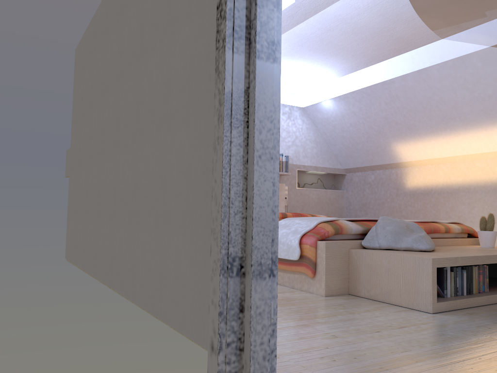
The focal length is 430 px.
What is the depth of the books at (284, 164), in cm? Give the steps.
Endpoints: (284, 153), (283, 172)
True span ≈ 28.1 cm
Apparent span = √((284 - 283)² + (172 - 153)²) = 19 px
Distance from the camera = focal length · true span / apparent span = 430 · 28.1 / 19 = 635.9 cm
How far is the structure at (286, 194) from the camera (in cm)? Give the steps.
Endpoints: (286, 186), (286, 205)
True span ≈ 29.2 cm
Apparent span = 205 - 186 = 19 px
Distance from the camera = focal length · true span / apparent span = 430 · 29.2 / 19 = 660.8 cm
